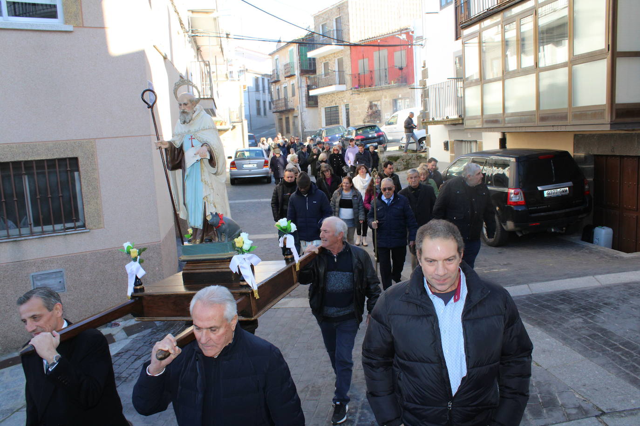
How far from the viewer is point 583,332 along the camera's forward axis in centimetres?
596

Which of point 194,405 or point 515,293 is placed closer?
point 194,405

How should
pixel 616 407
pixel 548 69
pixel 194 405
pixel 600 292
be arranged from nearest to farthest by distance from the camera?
pixel 194 405, pixel 616 407, pixel 600 292, pixel 548 69

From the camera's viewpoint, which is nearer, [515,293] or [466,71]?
[515,293]

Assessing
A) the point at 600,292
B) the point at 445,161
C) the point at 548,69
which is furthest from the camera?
the point at 445,161

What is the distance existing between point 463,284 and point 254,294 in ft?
5.57

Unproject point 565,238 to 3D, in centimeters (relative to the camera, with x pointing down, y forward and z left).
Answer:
(56, 1154, -538)

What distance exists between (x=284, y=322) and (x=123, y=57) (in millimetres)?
4350

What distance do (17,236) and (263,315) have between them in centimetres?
353

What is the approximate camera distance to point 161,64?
945 cm

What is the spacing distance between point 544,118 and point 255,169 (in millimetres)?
14098

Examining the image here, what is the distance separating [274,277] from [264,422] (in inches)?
67.9

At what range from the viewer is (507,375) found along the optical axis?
9.37 ft

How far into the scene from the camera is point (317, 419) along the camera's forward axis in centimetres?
469

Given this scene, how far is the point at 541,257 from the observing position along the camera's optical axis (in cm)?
998

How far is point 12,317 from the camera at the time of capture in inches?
279

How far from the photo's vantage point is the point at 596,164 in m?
11.7

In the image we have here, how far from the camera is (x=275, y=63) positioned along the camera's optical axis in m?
56.2

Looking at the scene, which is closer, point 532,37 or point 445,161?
point 532,37

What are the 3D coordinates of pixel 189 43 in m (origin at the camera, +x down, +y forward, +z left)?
(-6.20, 19.31, 4.77)

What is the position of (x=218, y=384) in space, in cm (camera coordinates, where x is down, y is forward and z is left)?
(87, 267, 51)

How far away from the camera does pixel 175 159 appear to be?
4.89 meters

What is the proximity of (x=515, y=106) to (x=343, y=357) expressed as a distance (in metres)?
10.3
